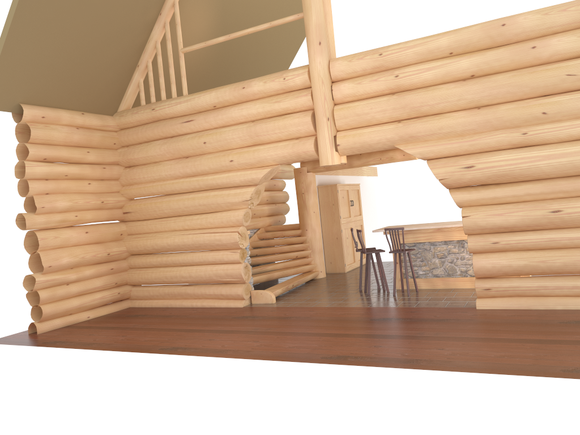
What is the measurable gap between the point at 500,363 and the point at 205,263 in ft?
21.5

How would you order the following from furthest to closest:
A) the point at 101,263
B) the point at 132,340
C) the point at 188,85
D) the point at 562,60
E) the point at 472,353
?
the point at 188,85 → the point at 101,263 → the point at 132,340 → the point at 562,60 → the point at 472,353

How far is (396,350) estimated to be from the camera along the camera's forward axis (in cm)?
628

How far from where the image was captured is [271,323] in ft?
27.6

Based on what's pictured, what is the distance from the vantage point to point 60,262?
32.5ft

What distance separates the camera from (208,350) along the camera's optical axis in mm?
7139

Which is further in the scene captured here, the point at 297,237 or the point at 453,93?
the point at 297,237

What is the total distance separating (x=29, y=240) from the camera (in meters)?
9.96

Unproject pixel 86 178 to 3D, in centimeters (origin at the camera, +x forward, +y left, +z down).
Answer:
(1069, 432, -83)

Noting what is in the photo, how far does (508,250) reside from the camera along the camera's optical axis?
7871mm

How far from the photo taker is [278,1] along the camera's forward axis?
44.9 ft

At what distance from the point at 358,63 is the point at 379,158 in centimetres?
369

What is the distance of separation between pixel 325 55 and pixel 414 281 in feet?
15.1

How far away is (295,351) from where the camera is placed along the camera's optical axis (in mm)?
6672

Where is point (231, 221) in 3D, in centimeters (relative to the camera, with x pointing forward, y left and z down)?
(1025, 120, 8)

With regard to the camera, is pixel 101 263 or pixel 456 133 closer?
pixel 456 133

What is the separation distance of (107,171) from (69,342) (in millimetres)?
4085

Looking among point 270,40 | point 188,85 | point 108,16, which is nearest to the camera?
point 108,16

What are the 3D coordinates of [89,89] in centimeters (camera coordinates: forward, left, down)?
(1057, 421, -270)

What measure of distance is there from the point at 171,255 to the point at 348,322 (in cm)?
470

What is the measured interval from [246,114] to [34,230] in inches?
185

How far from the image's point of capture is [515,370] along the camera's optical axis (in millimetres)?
5186

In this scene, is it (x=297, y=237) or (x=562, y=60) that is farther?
(x=297, y=237)
